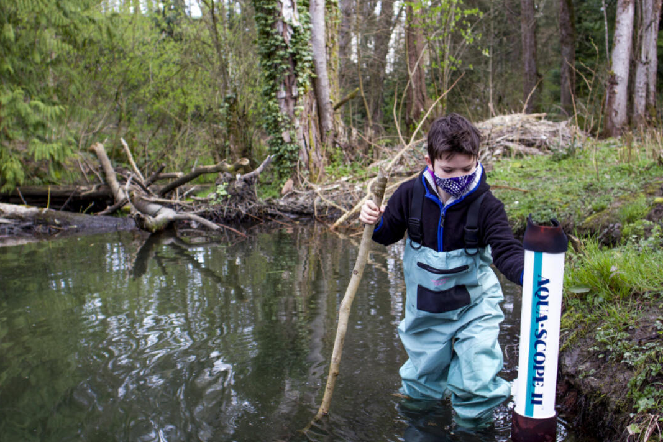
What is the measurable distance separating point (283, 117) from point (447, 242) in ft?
31.4

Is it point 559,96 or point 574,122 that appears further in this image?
point 559,96

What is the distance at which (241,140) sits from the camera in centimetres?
1396

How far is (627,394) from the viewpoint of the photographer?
2682 mm

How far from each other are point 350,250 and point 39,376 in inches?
182

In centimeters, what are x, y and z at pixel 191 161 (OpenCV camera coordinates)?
(-363, -152, 1498)

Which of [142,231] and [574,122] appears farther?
[574,122]

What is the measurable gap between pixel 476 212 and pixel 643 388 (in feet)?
3.58

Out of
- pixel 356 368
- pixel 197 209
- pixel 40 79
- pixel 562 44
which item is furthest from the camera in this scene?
pixel 562 44

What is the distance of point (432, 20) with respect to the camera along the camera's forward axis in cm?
1365

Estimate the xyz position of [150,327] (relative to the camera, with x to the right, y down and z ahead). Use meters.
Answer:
(-1.45, 0.86, 4.62)

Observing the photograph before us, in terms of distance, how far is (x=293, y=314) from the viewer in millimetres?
4985

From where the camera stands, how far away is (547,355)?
226cm

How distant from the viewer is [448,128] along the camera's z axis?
8.81ft

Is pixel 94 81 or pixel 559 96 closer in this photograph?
pixel 94 81

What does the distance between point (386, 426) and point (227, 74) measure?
12.0 m

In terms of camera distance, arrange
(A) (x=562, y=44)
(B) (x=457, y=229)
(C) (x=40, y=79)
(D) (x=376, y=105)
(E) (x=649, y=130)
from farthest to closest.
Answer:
(D) (x=376, y=105) > (A) (x=562, y=44) > (C) (x=40, y=79) > (E) (x=649, y=130) > (B) (x=457, y=229)

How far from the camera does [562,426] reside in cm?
297

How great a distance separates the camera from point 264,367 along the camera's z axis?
12.5ft

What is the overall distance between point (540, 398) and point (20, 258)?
24.0 ft

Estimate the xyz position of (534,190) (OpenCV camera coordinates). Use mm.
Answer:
(2917, -437, 8364)

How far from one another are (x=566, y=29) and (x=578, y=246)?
1632 centimetres

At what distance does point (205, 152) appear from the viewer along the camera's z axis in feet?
49.9
